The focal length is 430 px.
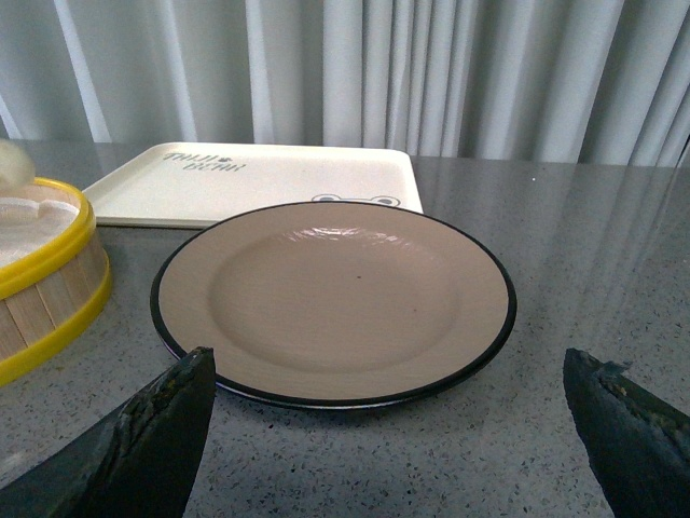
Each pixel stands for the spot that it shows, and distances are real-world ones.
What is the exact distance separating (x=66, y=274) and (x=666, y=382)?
38.4 centimetres

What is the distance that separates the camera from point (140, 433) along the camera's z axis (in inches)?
2.76

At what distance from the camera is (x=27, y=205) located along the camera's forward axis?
36.2cm

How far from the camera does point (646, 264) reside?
1.278ft

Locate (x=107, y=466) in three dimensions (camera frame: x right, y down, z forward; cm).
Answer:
(-3.5, 3.0, 6.3)

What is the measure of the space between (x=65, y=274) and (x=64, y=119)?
60.6cm

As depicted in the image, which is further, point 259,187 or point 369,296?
point 259,187

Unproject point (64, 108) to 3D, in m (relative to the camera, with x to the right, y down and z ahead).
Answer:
(-0.476, -0.263, 0.718)

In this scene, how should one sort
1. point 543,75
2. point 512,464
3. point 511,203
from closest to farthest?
point 512,464 → point 511,203 → point 543,75

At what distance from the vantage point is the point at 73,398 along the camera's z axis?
0.242 metres

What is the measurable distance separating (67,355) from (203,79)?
503mm

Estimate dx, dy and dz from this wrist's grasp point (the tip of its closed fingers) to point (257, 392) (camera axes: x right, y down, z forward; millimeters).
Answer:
(-47, 34, 89)

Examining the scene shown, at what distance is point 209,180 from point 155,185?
6.7 cm

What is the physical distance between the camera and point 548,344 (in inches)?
11.48

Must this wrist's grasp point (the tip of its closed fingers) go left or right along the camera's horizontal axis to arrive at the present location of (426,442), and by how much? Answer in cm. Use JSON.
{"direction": "right", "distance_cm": 3.4}

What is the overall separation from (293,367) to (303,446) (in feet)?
0.156

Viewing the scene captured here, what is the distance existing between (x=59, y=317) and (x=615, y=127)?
2.427 ft

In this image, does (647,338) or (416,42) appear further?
(416,42)

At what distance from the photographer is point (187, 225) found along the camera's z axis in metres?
0.429

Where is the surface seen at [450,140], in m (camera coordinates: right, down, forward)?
(0.163, -0.192, 0.667)

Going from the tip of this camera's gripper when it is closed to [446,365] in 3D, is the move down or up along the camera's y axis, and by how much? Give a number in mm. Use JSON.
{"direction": "down", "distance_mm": 27}

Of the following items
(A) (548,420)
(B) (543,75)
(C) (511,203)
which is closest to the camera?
(A) (548,420)

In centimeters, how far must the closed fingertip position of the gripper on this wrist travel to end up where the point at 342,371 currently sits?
15.4

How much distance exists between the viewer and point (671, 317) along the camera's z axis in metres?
0.320

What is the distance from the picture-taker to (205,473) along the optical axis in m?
0.203

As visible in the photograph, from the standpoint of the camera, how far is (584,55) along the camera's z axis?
1.921 feet

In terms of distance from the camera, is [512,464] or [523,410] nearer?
[512,464]
